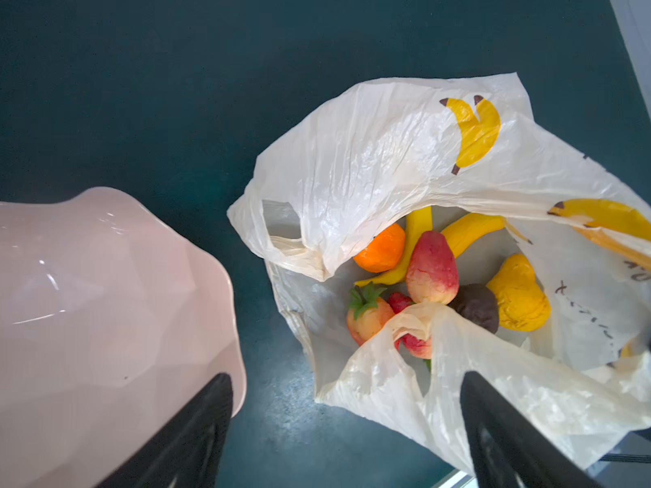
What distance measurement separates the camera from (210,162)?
28.9cm

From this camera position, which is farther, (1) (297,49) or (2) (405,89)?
(1) (297,49)

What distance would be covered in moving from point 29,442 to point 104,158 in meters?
0.237

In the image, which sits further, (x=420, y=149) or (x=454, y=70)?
(x=454, y=70)

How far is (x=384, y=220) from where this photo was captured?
0.206 m

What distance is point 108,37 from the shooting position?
27.6cm

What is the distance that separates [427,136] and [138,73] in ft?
0.930

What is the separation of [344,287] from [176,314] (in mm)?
168

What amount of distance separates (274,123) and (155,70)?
12.1cm

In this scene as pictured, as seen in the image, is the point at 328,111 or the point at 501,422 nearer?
the point at 501,422

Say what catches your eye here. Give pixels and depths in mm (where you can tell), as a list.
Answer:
- plastic bag (382,156): 185 mm
- yellow pear (520,295): 284 mm
- strawberry (368,316): 269 mm
- red apple (431,268): 262 mm
- fruits (431,295)

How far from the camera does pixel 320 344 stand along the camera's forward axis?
0.305 metres

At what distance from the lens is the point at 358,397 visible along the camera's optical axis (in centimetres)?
20.3

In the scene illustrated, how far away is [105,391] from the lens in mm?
277

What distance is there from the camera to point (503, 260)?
1.097 ft

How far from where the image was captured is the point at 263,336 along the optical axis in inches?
11.76

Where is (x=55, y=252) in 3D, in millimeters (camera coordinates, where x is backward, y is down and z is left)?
(-251, 6, 227)

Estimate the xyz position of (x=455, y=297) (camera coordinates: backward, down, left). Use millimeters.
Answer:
(-294, 56, -146)
